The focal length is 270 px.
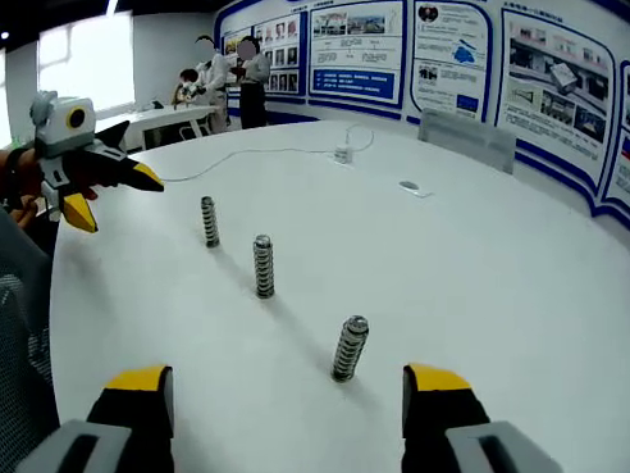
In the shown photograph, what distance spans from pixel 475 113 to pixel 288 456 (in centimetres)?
227.0

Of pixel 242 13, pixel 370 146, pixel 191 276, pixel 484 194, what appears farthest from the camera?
pixel 242 13

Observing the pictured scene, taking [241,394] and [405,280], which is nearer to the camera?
[241,394]

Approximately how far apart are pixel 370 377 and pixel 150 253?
0.265 m

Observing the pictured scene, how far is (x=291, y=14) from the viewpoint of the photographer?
242.0cm

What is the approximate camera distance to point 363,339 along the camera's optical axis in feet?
0.472

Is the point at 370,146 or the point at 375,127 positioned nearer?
the point at 370,146

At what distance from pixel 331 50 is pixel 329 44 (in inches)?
2.97

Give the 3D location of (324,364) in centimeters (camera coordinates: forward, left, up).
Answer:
(17.9, -0.8, -9.2)

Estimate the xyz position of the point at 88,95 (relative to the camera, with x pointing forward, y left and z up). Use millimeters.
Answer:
(2571, 3337, 2196)

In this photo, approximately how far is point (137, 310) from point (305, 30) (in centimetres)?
326.8

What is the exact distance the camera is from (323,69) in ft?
8.288

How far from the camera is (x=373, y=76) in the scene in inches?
84.99

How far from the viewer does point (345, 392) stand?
160mm

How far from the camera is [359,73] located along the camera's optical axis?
2253mm

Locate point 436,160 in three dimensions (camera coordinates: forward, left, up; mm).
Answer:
(736, -368, 227)

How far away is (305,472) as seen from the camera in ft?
0.363

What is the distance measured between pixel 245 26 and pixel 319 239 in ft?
13.981

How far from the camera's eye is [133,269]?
245mm

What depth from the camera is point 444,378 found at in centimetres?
8.2

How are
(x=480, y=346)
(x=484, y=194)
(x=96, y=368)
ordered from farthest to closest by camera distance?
(x=484, y=194)
(x=480, y=346)
(x=96, y=368)

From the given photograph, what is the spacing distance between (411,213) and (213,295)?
313 mm

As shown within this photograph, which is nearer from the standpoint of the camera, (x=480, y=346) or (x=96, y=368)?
(x=96, y=368)
